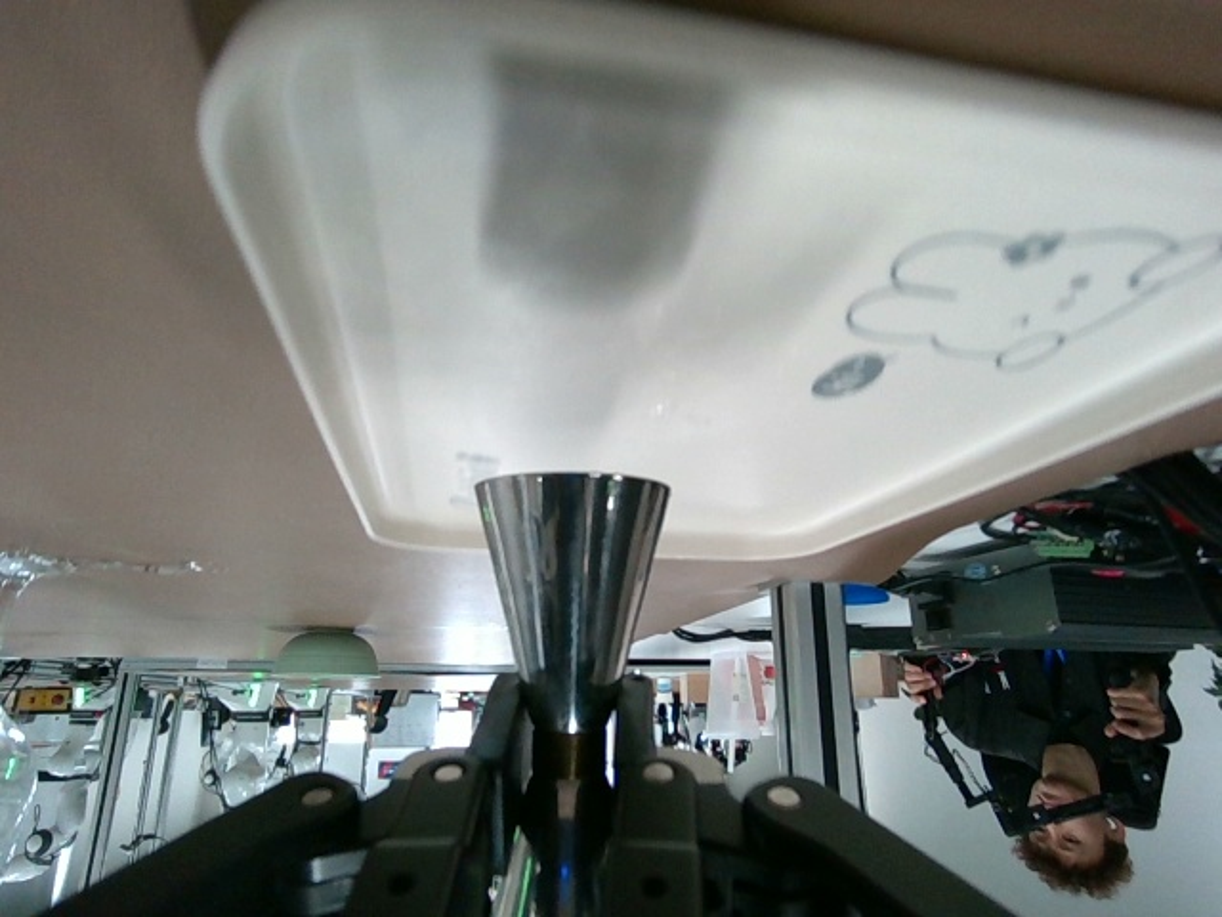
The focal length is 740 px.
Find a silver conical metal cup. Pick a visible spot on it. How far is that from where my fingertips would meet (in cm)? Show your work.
Where the fingertips would meet: pixel (570, 746), depth ≈ 16.4 cm
Silver conical metal cup: pixel (569, 535), depth ≈ 14.4 cm
Ahead = object depth - fingertip depth = 14.4 - 16.4 = -2.0 cm
Right of the fingertips ≈ 0.1 cm
Down from the fingertips ≈ -4.9 cm
Distance = sqrt(ahead^2 + right^2 + down^2) = sqrt((-2.0)^2 + 0.1^2 + (-4.9)^2) = 5.3 cm
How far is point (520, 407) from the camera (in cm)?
22.4
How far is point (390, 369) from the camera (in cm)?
19.7
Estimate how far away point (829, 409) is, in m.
0.228
